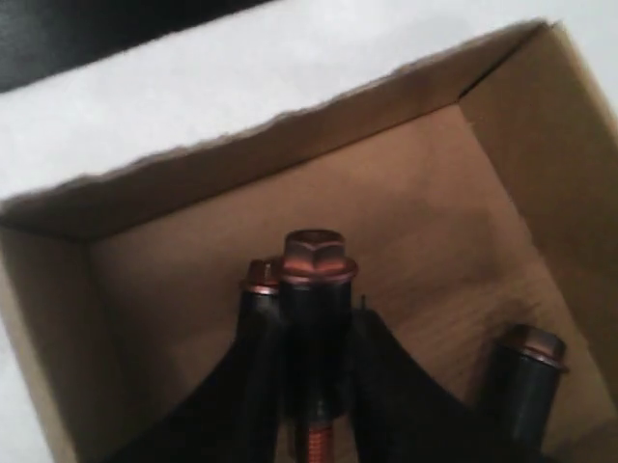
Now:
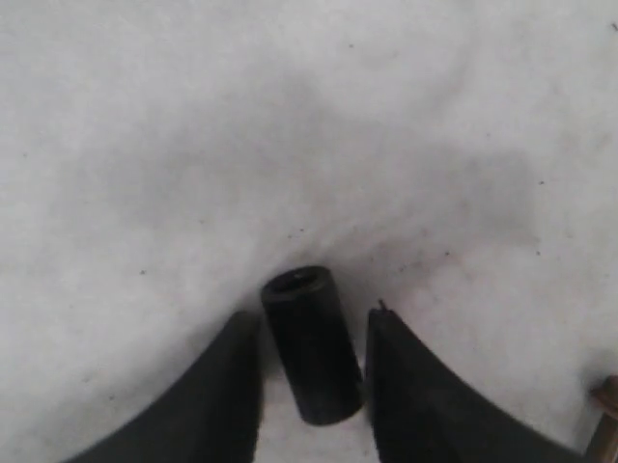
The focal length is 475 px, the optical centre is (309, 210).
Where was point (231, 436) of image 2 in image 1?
on the gripper
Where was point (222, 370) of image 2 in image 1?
on the gripper
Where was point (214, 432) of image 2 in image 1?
on the gripper
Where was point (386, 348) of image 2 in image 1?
on the gripper
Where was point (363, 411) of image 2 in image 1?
on the gripper
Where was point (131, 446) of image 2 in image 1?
on the gripper
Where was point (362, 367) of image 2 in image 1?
on the gripper
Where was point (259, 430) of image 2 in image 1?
on the gripper
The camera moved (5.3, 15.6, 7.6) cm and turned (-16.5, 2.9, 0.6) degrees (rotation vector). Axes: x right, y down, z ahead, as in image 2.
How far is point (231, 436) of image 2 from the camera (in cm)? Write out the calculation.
Same point in image 1: it moves with the camera, so can't triangulate
Estimated depth ≈ 6.6 cm
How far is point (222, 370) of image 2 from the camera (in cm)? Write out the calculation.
Same point in image 1: it moves with the camera, so can't triangulate
Estimated depth ≈ 8.6 cm
